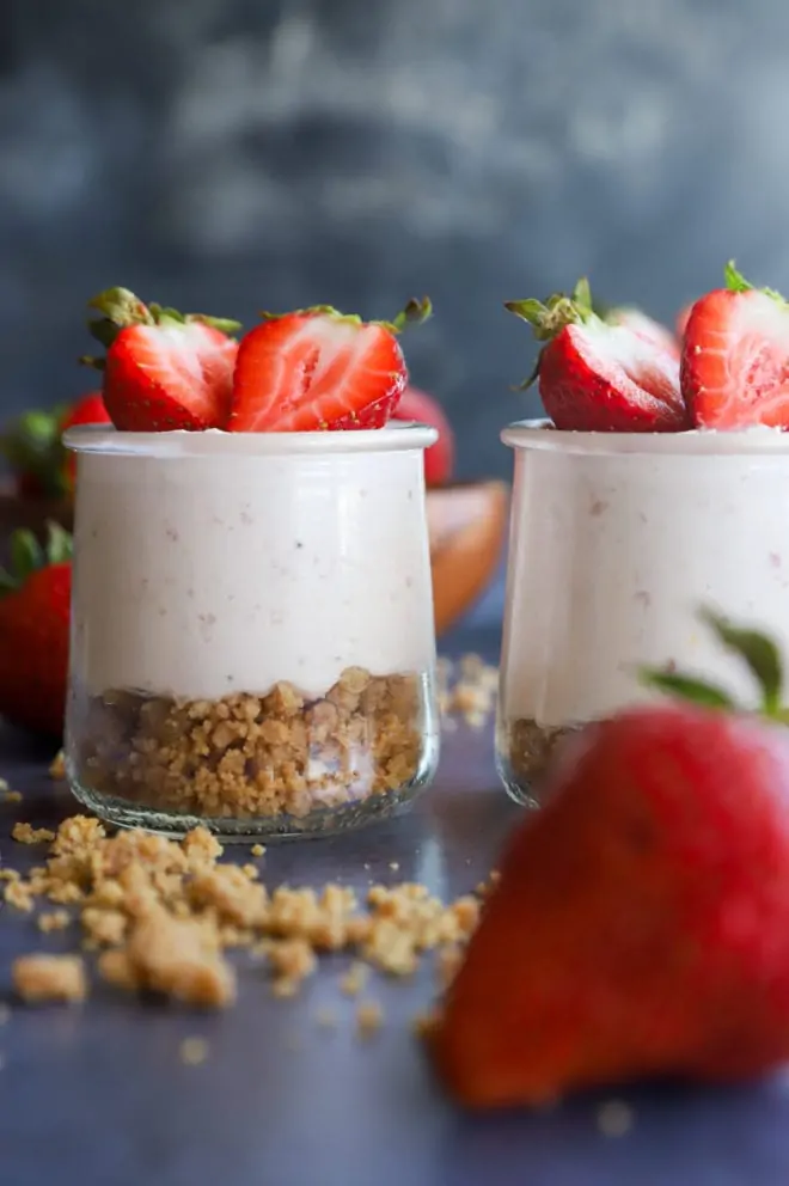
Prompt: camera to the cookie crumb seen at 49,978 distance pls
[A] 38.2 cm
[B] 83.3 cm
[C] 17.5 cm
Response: A

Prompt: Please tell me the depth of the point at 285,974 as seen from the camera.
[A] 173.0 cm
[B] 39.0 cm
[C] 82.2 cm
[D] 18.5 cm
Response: B

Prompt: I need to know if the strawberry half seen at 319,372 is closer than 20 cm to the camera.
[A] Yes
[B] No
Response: B

